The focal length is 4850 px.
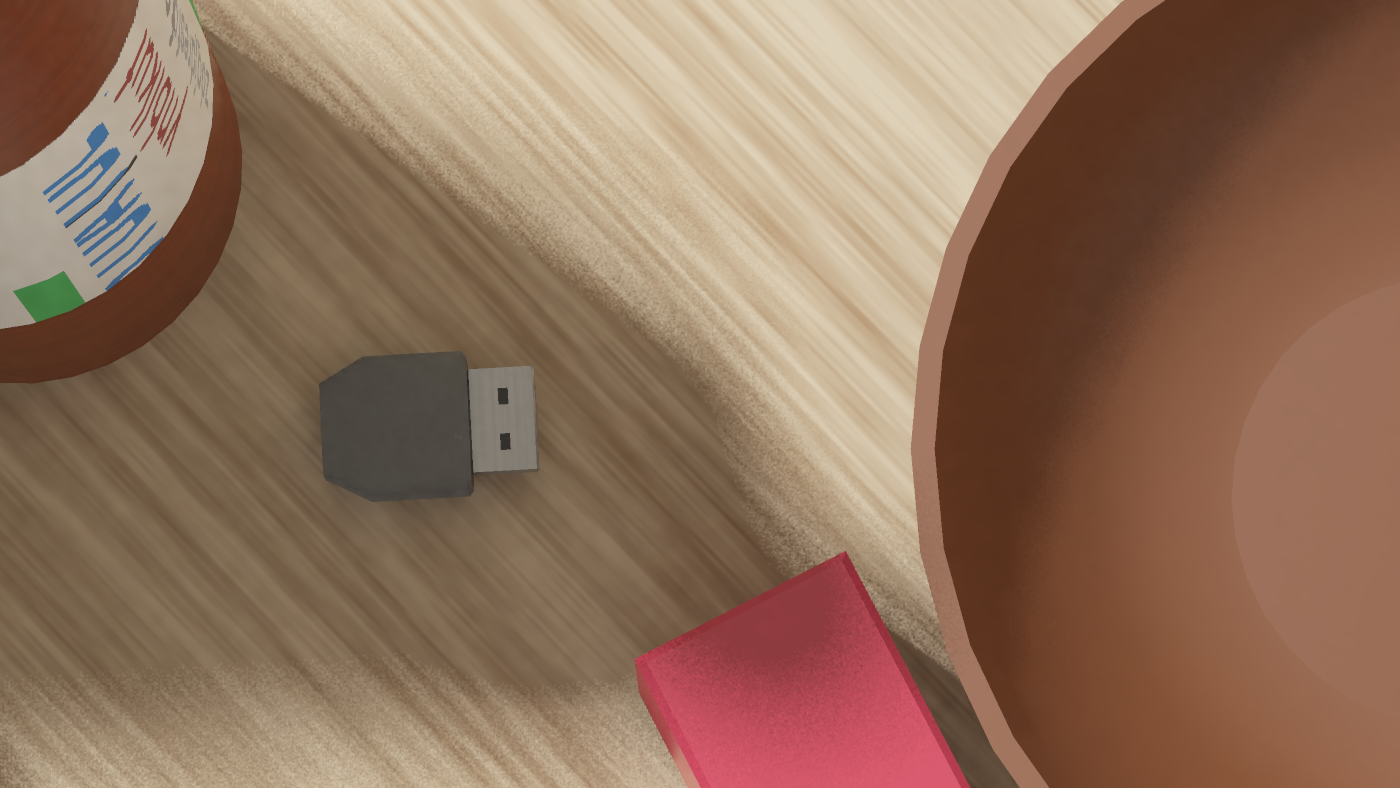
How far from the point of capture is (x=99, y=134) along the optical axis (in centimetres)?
55.8

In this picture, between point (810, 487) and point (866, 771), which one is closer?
point (866, 771)

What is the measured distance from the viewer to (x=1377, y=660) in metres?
0.646

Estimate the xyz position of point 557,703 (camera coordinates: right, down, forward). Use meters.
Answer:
(-0.019, 0.041, 0.650)

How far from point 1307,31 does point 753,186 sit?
0.258 feet

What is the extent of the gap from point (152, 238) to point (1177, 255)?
13.7cm

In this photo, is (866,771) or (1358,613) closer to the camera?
(866,771)

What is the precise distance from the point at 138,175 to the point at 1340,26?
0.162 m

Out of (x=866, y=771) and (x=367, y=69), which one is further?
(x=367, y=69)

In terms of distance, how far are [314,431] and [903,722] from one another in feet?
0.323

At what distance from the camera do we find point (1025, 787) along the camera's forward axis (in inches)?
23.68

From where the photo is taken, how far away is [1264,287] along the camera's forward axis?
25.74 inches

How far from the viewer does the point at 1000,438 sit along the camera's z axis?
629 millimetres

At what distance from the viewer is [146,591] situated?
652 millimetres

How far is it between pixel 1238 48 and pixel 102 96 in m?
0.164

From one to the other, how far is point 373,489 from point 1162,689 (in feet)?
0.354

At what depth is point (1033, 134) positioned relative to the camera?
2.019 ft

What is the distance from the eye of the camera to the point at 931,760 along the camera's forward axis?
1.988 feet

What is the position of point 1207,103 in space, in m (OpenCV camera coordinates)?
(0.067, -0.038, 0.639)

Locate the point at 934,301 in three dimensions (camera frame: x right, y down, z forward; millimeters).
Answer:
(30, -12, 612)

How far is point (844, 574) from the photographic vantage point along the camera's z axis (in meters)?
0.610
